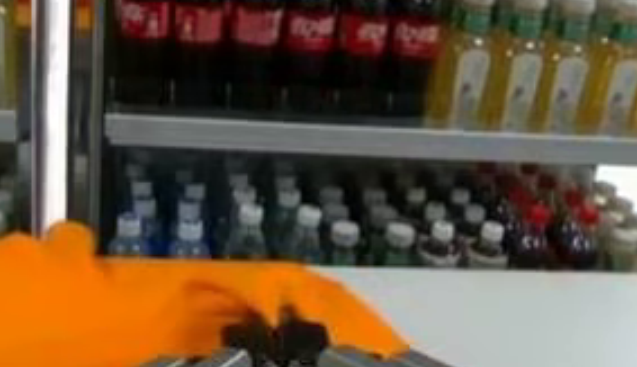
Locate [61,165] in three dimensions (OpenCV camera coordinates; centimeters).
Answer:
(-28.8, -2.0, 81.3)

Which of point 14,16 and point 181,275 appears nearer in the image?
point 181,275

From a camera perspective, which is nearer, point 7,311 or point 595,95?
point 7,311

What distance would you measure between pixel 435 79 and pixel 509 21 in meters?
0.122

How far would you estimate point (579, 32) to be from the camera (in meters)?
1.023

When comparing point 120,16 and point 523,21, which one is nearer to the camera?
point 120,16

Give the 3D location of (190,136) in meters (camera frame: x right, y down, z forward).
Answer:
(-0.164, -0.060, 0.935)

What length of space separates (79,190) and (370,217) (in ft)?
1.417

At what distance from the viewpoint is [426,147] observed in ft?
3.303

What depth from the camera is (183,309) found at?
370mm

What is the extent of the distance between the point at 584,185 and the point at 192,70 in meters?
0.738

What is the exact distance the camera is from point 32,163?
32.51 inches

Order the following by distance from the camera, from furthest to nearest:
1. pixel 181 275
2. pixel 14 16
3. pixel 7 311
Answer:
pixel 14 16
pixel 181 275
pixel 7 311

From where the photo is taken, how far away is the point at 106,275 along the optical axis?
0.406 metres

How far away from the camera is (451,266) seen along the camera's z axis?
1067 mm

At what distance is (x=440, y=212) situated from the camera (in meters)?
1.140

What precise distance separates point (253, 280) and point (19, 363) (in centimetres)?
14.1

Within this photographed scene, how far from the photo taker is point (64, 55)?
778mm

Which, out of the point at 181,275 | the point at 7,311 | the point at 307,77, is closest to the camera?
the point at 7,311

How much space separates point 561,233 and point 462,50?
1.053 ft

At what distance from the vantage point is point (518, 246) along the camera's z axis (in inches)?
43.44

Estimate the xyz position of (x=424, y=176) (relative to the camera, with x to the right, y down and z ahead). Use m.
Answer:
(0.173, -0.011, 1.268)

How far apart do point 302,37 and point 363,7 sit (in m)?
0.086
